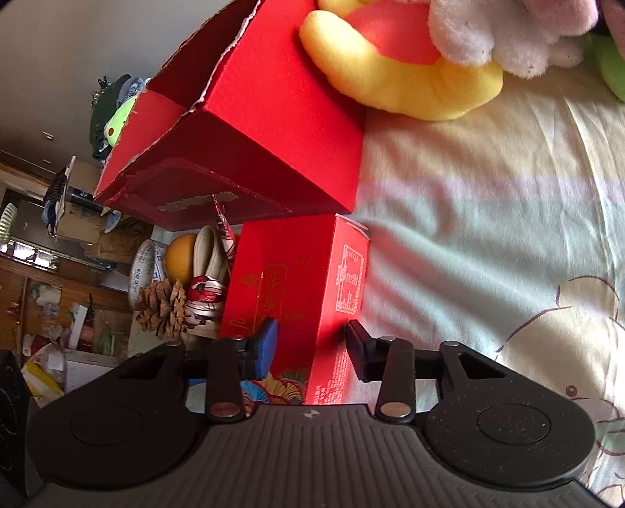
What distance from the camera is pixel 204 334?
0.198 meters

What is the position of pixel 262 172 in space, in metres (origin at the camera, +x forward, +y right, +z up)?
(0.154, -0.029, 0.045)

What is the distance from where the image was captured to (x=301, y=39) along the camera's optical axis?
0.138 metres

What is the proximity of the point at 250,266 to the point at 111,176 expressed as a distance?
0.262m

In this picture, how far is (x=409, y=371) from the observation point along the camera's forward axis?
7.2 cm

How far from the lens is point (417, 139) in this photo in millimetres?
174

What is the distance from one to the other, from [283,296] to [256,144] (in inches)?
2.89

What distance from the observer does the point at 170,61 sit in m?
0.255

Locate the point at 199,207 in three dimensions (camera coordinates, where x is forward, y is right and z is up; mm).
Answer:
(228, -97, 40)

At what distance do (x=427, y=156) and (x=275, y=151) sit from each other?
9.6 cm

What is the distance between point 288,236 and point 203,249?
0.328 ft

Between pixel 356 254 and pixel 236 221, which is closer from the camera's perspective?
pixel 356 254

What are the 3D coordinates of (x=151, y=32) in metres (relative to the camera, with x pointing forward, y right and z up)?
(0.519, -0.442, 0.603)

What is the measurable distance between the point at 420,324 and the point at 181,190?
0.598 feet

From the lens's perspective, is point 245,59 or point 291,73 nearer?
point 245,59

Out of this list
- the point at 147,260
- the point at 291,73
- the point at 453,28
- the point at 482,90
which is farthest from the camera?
the point at 147,260

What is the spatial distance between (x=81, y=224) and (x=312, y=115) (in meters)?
1.219

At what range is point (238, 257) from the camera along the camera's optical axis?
0.164 meters

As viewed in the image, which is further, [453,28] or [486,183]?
[486,183]

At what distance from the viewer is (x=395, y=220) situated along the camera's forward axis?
17.0 centimetres

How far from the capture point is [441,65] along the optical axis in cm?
12.4

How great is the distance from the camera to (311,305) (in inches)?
5.10

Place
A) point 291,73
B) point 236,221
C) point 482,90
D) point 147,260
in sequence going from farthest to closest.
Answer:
point 147,260
point 236,221
point 291,73
point 482,90
